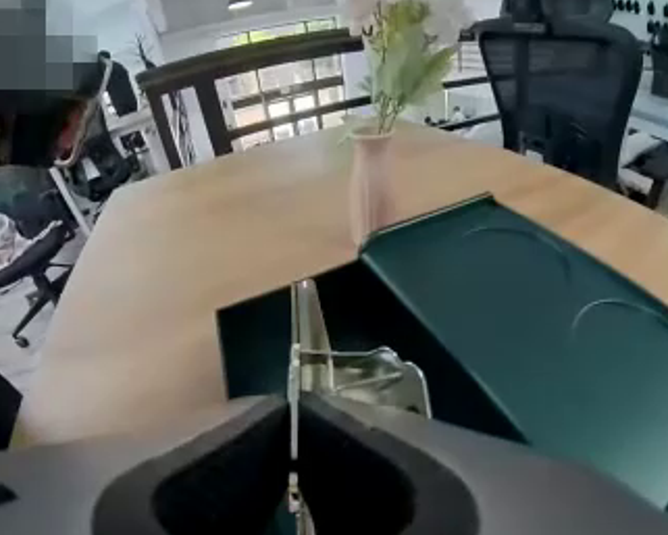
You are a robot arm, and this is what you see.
(1) How far is the vase near column 371, row 186 from me, looking through this camera? Round it.
Solution: 31 centimeters
(2) Compared with the spot at column 100, row 153, is the spot at column 53, row 417 farther from the camera?
Solution: no
(3) the depth at the spot near column 567, row 323? Round it.
Solution: 16 centimeters
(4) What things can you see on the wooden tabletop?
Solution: A pink vase with flowers, a dark green folder-like object, and a metal clip mechanism
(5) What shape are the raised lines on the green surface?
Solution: Curved arcs
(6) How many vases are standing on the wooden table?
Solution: One
(7) I need to know: is the spot at column 98, row 194 over 350 centimeters from the camera?
Solution: no
